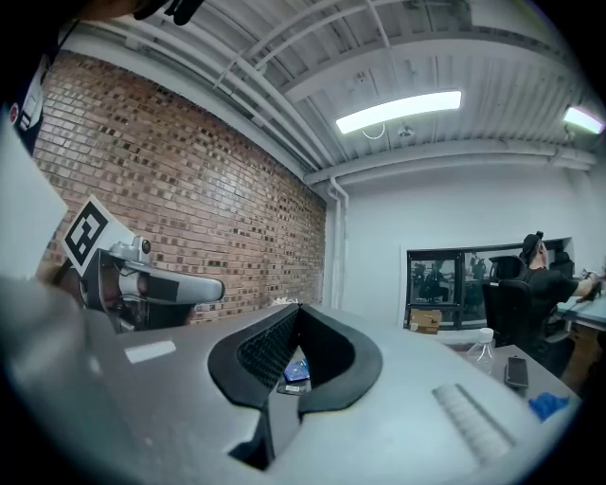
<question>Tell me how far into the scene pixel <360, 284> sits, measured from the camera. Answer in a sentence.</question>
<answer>Its depth is about 2.06m.</answer>
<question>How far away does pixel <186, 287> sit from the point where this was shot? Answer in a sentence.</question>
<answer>I'd estimate 0.11m.</answer>
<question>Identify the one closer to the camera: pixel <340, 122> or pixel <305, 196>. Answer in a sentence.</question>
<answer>That would be pixel <340, 122>.</answer>
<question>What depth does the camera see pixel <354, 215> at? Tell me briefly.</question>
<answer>2.34m from the camera.</answer>
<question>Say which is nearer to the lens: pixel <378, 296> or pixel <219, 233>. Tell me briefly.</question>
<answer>Pixel <219, 233>, I think.</answer>
